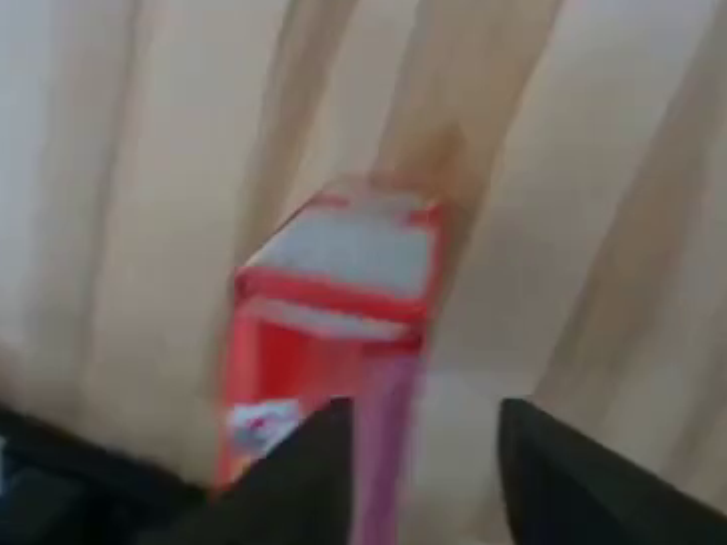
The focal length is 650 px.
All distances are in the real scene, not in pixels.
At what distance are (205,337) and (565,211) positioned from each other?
6.15 inches

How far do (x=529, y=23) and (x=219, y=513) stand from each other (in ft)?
0.65

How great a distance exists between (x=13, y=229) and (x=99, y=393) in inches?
3.24

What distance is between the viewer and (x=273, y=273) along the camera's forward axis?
0.432 ft

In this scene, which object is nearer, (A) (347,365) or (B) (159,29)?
(A) (347,365)

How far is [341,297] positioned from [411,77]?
0.13 metres

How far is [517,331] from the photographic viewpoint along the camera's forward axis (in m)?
0.25

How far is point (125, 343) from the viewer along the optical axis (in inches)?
11.35

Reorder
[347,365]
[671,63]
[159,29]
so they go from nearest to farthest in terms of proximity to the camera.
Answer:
1. [347,365]
2. [671,63]
3. [159,29]

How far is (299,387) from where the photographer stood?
133 mm

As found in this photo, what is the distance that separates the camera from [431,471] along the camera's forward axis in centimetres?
28.0

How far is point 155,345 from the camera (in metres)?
0.29

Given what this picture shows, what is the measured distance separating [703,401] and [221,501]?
0.768 feet

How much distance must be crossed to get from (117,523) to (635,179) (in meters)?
0.26

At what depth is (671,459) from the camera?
0.846 ft

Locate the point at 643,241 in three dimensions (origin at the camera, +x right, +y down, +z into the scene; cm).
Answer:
(10.1, -1.1, 23.3)

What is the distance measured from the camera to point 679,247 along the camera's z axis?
23.1 cm

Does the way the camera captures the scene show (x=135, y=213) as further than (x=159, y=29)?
Yes

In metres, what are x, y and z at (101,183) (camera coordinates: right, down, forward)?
(-0.106, -0.036, 0.265)

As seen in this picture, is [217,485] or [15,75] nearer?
[15,75]

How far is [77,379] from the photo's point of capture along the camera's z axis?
0.983 ft

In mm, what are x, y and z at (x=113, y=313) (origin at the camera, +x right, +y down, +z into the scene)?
(-110, 18, 284)

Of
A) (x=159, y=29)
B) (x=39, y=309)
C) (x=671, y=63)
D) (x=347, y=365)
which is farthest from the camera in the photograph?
(x=39, y=309)
